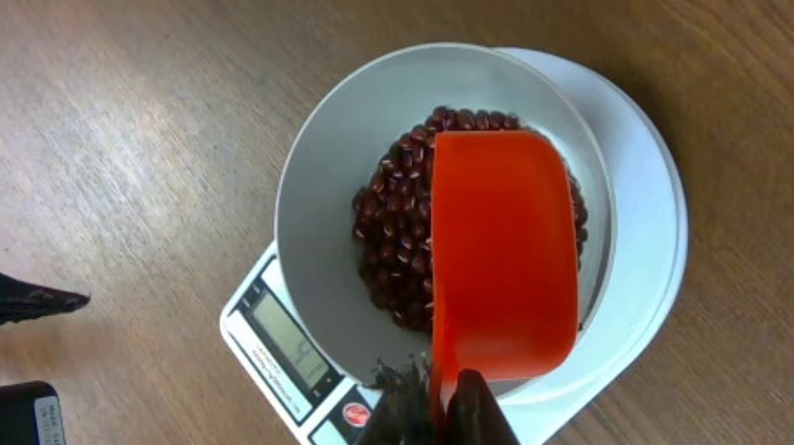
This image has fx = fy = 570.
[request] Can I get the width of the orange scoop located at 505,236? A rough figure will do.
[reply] Around 3 centimetres
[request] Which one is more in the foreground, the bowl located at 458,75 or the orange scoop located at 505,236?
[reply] The orange scoop
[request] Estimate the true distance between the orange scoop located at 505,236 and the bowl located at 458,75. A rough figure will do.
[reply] Around 11 centimetres
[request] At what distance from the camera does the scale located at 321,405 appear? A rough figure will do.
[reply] Around 27 centimetres
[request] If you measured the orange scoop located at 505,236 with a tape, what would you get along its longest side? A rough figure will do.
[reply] Around 5 centimetres
